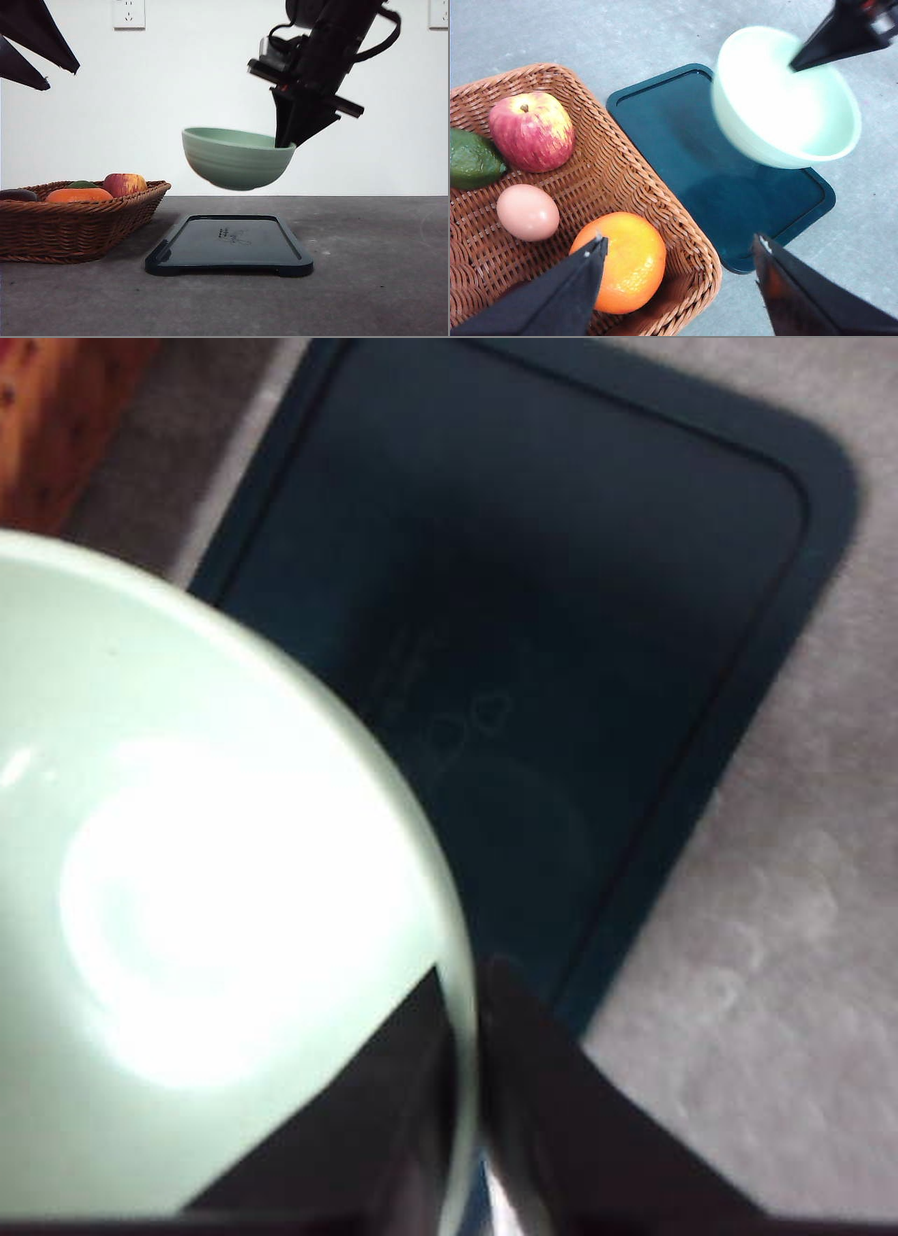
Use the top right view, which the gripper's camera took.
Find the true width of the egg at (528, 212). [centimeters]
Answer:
Around 5.7 cm.
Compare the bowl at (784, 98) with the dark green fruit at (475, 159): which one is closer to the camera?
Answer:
The dark green fruit.
